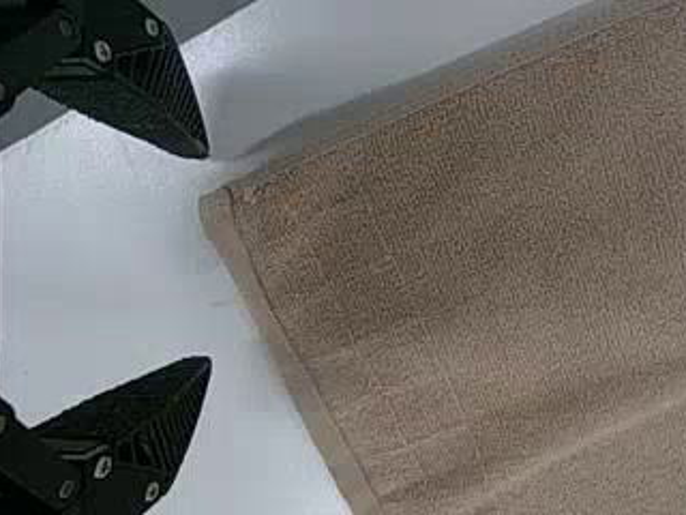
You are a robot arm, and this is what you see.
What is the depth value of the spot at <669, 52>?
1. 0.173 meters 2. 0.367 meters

1. 0.173 meters

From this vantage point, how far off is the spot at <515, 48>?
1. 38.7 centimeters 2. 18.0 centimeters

2. 18.0 centimeters

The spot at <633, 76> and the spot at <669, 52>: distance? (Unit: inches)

0.6 inches.

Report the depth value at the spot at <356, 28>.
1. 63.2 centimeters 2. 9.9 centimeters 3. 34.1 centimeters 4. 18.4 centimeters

4. 18.4 centimeters

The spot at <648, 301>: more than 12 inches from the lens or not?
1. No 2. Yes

1. No

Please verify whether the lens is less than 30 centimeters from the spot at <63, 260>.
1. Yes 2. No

1. Yes

